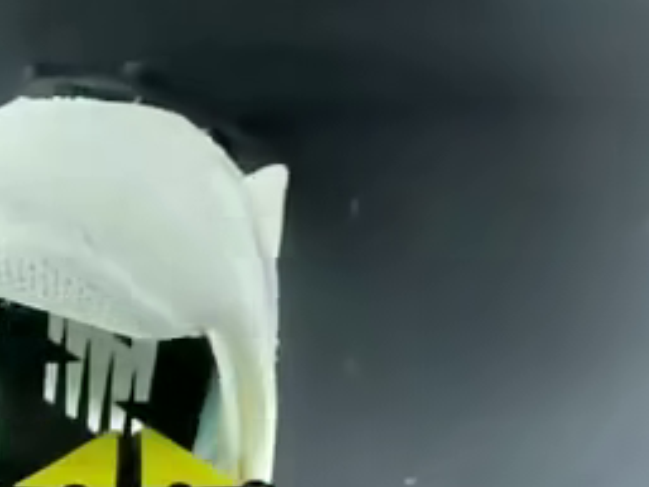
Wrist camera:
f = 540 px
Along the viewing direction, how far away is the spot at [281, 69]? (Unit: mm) 159 millimetres from the camera.
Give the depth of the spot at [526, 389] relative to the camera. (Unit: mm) It's 212 millimetres away.
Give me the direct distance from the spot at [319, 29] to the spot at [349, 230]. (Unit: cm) 6.5 centimetres
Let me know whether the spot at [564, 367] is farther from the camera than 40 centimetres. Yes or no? No
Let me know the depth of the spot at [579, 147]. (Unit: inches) Around 7.6 inches.
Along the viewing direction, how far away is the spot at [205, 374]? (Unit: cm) 12.8 centimetres or so.
